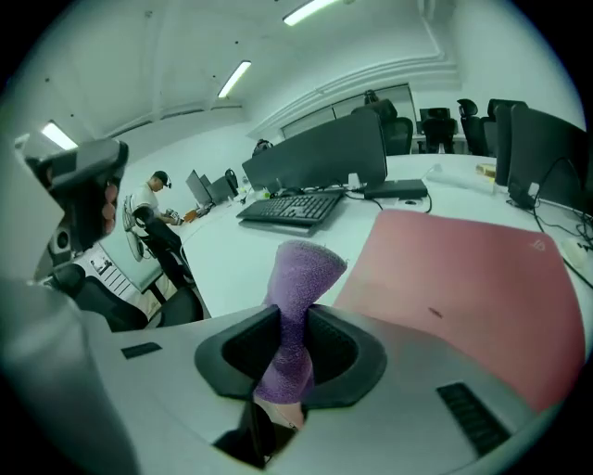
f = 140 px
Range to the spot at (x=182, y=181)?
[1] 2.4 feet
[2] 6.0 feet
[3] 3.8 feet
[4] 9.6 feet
4
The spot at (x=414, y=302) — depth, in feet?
0.4 feet.
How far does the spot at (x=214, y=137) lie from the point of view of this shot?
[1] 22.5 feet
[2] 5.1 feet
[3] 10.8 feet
3
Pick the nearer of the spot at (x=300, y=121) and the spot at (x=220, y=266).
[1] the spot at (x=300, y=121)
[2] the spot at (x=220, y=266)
2
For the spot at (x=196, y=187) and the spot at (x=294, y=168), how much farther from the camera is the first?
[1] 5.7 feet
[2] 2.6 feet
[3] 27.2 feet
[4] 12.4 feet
2
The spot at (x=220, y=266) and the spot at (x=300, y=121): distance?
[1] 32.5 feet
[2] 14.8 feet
2
